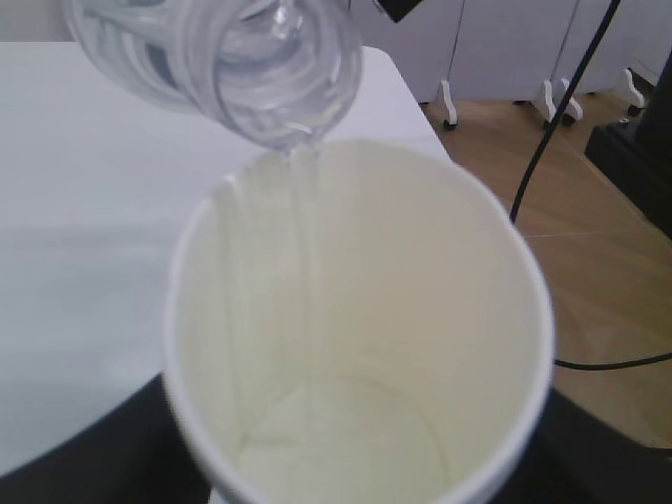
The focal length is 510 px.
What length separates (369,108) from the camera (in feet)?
1.363

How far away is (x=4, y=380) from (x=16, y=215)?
11.4 centimetres

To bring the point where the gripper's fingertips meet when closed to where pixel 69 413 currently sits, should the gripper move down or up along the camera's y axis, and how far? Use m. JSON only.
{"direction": "down", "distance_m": 0.041}

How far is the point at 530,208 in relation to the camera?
1.447 meters

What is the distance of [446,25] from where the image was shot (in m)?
1.570

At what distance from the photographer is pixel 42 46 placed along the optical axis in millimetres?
463

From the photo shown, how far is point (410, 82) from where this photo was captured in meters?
1.675

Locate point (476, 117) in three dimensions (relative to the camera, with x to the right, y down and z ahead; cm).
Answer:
(48.5, -40.7, 179.2)

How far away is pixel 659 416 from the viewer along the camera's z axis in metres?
0.984

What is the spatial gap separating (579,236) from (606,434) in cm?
142.2

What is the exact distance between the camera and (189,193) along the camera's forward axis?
324 mm

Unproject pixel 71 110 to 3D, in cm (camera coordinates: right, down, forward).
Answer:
(-19.6, -9.2, 38.7)

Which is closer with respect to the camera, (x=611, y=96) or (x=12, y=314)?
(x=12, y=314)

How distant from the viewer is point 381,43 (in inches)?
61.65

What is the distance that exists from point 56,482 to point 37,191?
0.967 ft

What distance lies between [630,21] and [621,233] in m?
0.870

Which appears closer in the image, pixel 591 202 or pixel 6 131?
pixel 6 131

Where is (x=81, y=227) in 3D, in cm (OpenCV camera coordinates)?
(-14.4, -0.4, 29.4)

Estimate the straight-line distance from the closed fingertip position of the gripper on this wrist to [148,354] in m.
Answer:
0.145

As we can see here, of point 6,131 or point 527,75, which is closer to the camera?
point 6,131

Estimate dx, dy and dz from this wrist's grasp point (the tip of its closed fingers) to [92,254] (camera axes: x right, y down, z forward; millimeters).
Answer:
(-132, -21, 158)

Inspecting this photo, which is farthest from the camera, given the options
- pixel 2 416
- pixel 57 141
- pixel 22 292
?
pixel 57 141

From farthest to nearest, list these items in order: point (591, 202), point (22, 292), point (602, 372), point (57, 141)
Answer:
point (591, 202) → point (602, 372) → point (57, 141) → point (22, 292)

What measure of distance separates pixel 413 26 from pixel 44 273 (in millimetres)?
1485

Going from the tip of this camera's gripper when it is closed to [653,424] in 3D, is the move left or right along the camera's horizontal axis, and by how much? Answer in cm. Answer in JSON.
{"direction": "right", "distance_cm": 58.9}

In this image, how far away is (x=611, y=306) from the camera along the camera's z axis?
46.77 inches

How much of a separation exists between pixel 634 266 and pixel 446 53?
83.1 cm
